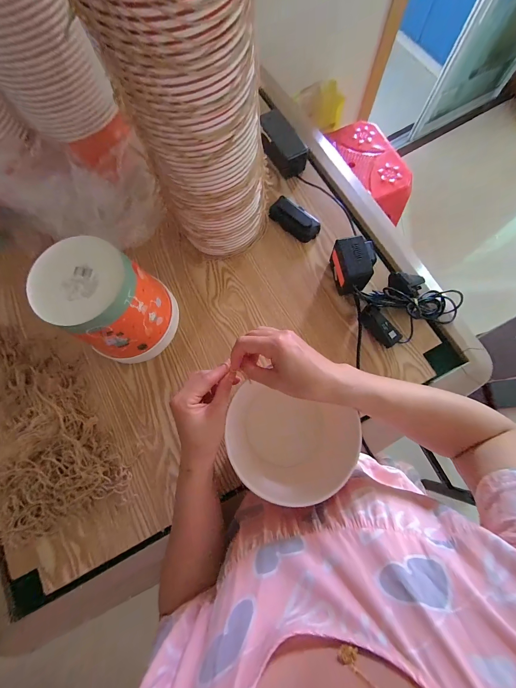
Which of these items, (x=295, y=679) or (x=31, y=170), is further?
(x=31, y=170)

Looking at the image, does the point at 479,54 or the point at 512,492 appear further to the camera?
the point at 479,54

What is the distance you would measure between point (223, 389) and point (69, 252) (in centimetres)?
27.9

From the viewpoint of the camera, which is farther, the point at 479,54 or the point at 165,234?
the point at 479,54

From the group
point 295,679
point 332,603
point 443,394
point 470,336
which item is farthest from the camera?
point 470,336

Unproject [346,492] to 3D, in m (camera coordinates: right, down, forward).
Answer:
(0.102, 0.170, 0.304)

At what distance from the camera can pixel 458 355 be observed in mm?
467

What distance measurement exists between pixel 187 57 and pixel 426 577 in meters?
0.480

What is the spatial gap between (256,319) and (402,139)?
176.2 cm

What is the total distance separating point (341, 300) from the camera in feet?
1.622

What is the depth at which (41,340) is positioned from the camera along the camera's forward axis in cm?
49.6

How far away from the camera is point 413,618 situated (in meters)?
0.184

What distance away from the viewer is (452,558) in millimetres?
215

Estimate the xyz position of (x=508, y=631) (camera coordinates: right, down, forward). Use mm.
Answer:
(151, 174, 160)

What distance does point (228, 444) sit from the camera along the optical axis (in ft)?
1.035

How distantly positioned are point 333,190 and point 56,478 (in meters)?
0.724

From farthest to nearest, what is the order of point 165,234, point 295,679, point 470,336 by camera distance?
1. point 165,234
2. point 470,336
3. point 295,679

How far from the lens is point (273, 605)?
0.772 feet

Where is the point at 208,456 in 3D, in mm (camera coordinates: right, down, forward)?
(-57, 130, 306)

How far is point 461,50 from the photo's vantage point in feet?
4.019

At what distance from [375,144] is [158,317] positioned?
844mm

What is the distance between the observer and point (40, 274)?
0.348 m

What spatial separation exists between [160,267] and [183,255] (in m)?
0.051
